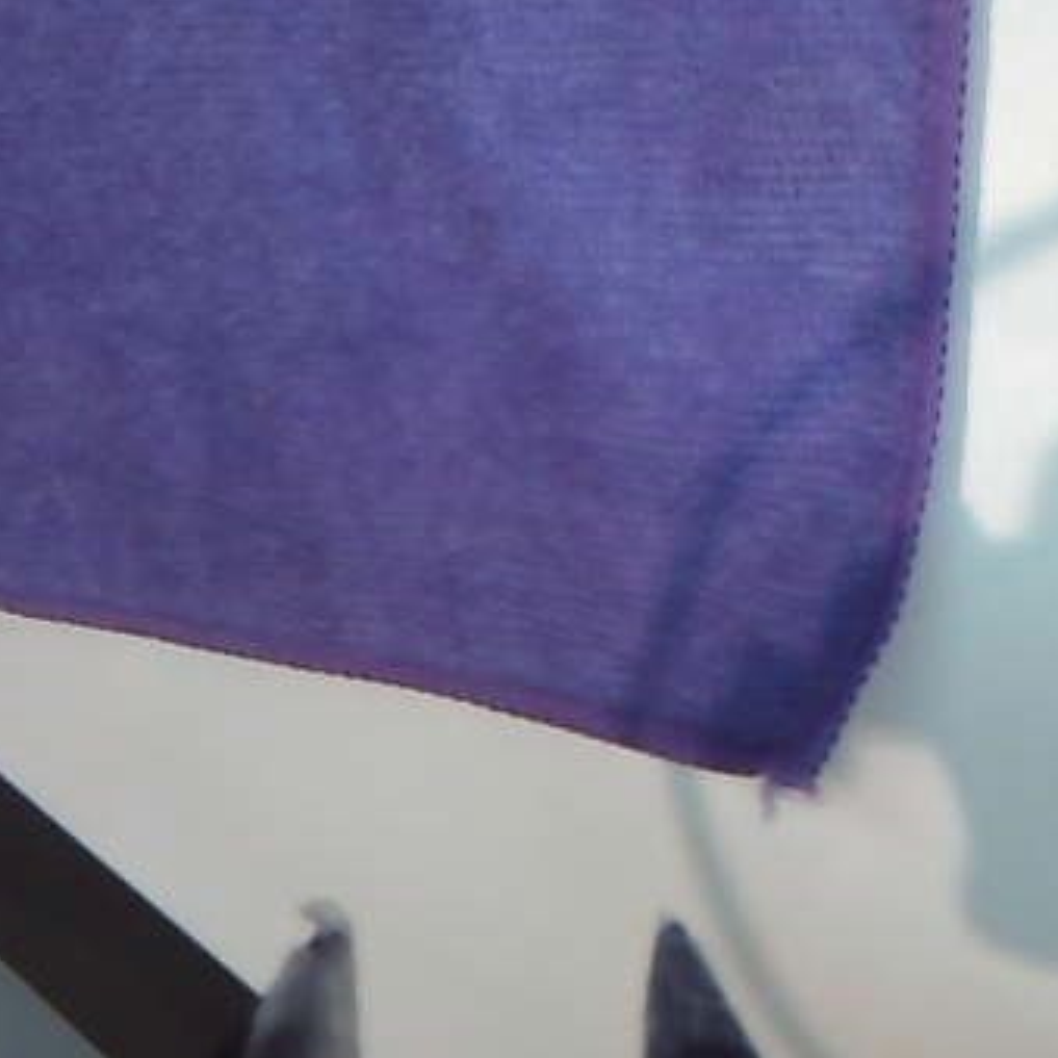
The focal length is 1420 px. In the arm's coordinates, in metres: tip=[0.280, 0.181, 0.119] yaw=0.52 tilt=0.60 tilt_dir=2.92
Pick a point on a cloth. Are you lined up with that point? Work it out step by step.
Cloth: at (254, 142)
Going straight down, the gripper lands at: (881, 610)
Offset right in the image ≈ -0.093 m
Offset up in the image ≈ 0.053 m
Image right, in the arm's axes = (cos(yaw), sin(yaw)) = (cos(0.52), sin(0.52)) = (0.868, 0.497)
Image up, in the arm's axes = (-sin(yaw), cos(yaw)) = (-0.497, 0.868)
Move = offset right × image right + offset up × image up = -0.093 × (0.868, 0.497) + 0.053 × (-0.497, 0.868) = (-0.107, 0.000) m
Goal = tip + move = (0.280, 0.181) + (-0.107, 0.000) = (0.173, 0.181) m
Distance to move = √((-0.107)² + 0.000²) = 0.107 m
Lined up (within 0.02 m)? 0.107 ≥ 0.02, so no
